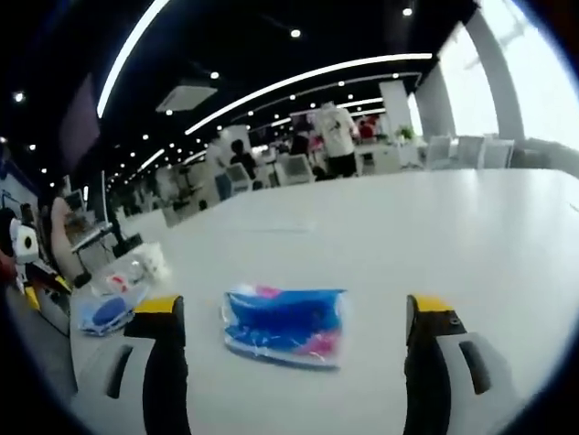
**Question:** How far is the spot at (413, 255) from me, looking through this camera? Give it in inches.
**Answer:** 10.0 inches

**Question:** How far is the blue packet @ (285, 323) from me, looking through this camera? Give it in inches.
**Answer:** 7.3 inches

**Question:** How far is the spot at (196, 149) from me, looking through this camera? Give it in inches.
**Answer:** 188.6 inches

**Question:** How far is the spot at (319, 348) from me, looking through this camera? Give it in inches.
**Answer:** 6.1 inches

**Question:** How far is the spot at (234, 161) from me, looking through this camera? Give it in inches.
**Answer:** 113.9 inches

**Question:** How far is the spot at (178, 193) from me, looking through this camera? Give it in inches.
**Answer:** 190.1 inches

